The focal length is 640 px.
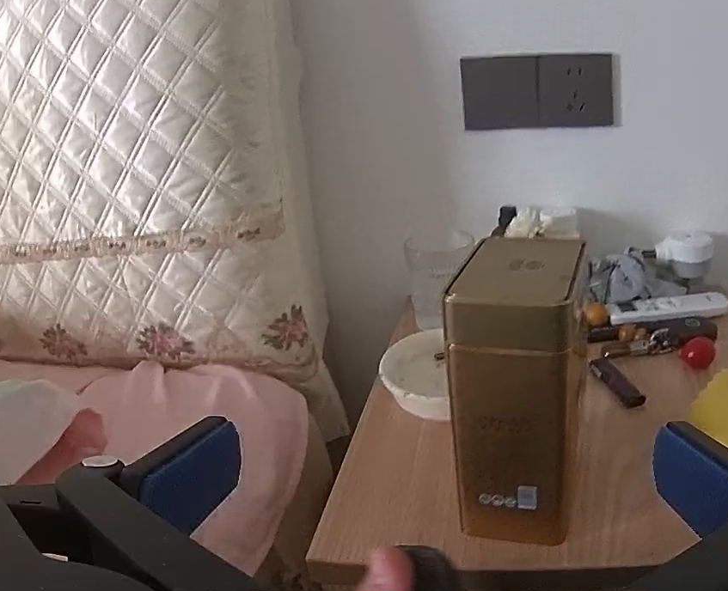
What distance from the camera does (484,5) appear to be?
69.7 centimetres

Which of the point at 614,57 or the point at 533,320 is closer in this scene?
the point at 533,320

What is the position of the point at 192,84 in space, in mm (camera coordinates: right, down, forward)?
(-181, -213, 627)

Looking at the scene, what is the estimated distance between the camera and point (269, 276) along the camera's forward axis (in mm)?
703

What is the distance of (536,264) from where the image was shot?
367mm

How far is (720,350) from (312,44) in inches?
23.35

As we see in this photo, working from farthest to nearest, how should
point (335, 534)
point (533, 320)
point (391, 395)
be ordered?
point (391, 395), point (335, 534), point (533, 320)

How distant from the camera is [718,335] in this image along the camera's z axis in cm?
61.1

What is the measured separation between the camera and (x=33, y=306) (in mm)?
785

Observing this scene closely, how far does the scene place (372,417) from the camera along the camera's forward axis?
1.820ft

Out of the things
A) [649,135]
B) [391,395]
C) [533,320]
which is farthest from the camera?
[649,135]

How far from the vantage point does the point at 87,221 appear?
28.01 inches

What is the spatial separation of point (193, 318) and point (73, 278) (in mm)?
174

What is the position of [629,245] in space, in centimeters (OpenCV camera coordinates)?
(33.2, -6.2, 76.6)

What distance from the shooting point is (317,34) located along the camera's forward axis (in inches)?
29.78

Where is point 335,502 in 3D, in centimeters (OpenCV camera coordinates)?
(-2.3, 15.1, 46.0)

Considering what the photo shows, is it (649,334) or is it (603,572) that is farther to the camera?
(649,334)

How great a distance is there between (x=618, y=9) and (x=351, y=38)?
0.324m

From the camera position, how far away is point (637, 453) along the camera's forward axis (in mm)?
459

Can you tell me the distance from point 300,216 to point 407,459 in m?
0.351

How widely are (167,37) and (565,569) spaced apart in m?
0.603

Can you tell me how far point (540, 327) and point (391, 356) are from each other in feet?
0.981

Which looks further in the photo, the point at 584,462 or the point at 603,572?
the point at 584,462
